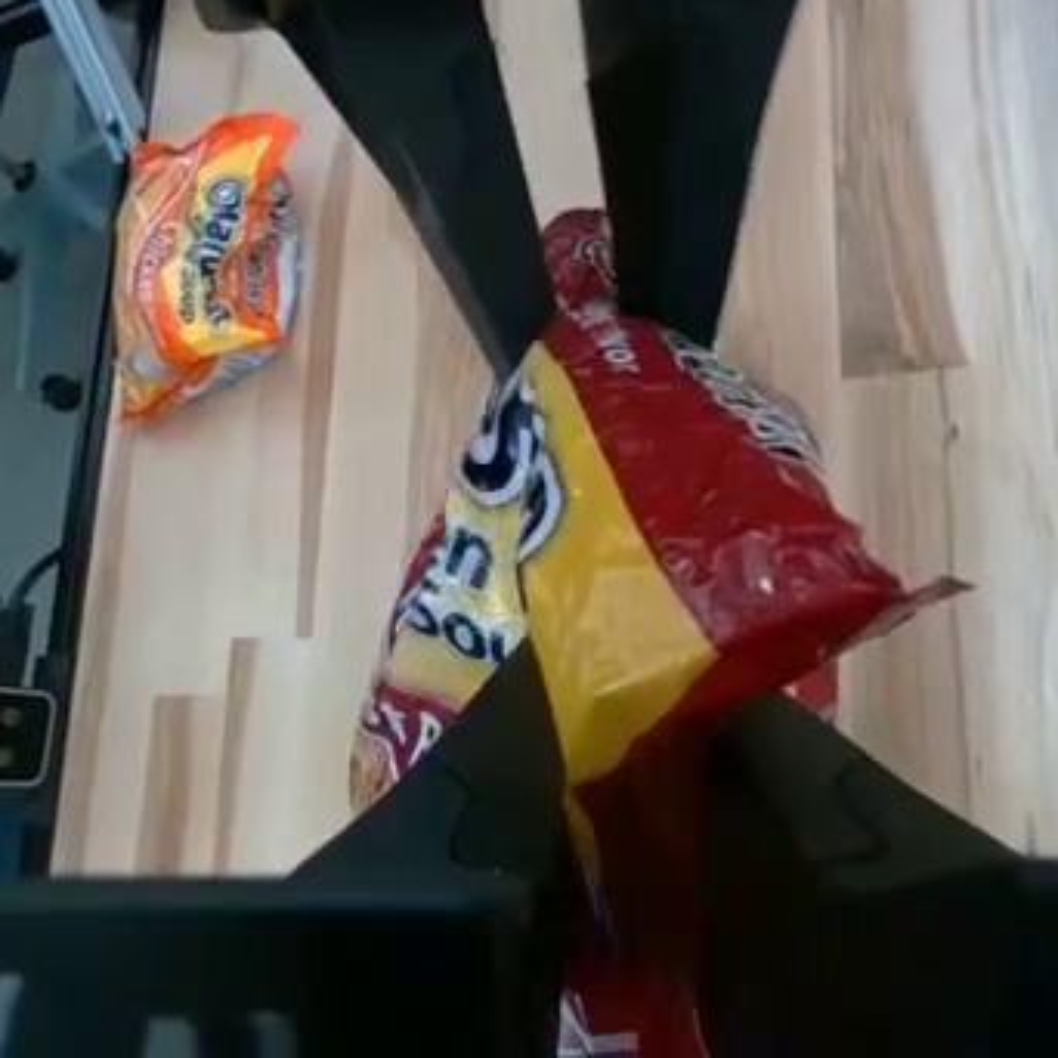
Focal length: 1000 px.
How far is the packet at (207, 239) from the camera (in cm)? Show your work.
Actual span ≈ 12.3 cm
Edges: (207, 131), (207, 391)
Span in pixels = 391 - 131 = 260 px
Distance from the camera = focal length * actual span / span in pixels = 1000 * 12.3 / 260 = 47.3 cm
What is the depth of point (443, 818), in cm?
6.5
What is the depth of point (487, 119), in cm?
11.4
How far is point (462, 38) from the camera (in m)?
0.11
